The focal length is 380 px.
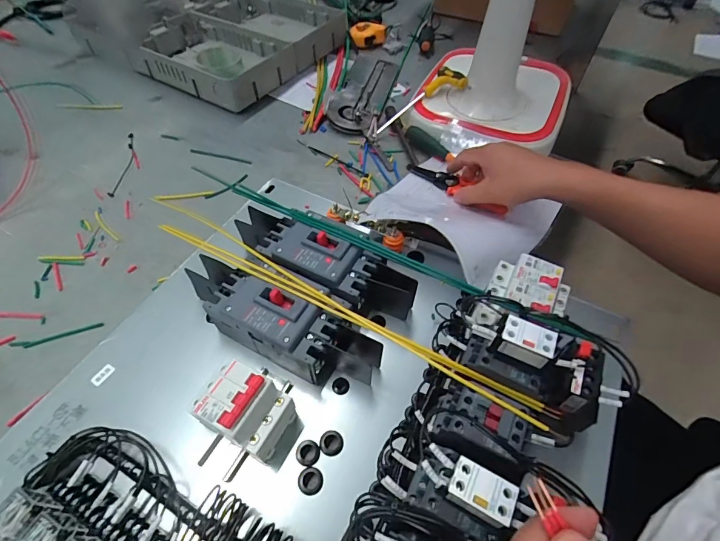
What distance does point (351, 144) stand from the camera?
0.648 metres

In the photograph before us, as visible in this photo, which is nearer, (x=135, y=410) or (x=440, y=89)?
(x=135, y=410)

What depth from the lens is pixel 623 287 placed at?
117.4 cm

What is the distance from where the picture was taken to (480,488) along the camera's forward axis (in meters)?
0.242

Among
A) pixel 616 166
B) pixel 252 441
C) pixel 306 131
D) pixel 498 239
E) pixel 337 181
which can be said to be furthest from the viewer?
pixel 616 166

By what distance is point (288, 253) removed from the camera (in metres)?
0.417

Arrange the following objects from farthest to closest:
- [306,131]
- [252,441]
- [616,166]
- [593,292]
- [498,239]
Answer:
[616,166] > [593,292] > [306,131] > [498,239] > [252,441]

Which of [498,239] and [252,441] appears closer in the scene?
[252,441]

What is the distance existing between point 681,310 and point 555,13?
0.906 meters

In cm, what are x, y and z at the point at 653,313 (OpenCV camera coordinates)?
(88.2, 12.9, 115.7)

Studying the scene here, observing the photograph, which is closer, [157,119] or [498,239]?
[498,239]

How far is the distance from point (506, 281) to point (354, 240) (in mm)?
169

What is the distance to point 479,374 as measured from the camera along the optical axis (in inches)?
13.25

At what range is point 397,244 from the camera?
0.479m

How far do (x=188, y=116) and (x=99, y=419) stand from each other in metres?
0.530

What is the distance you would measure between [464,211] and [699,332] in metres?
1.066

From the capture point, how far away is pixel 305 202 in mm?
561

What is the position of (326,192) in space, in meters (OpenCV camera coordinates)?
(-0.049, -0.116, 0.572)

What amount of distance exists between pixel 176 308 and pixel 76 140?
433 millimetres

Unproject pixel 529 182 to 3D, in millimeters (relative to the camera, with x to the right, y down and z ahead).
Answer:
(203, -105, 462)

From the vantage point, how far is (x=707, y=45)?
2.003 m

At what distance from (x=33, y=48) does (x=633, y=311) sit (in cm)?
171.5

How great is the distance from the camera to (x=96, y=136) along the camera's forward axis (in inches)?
26.39
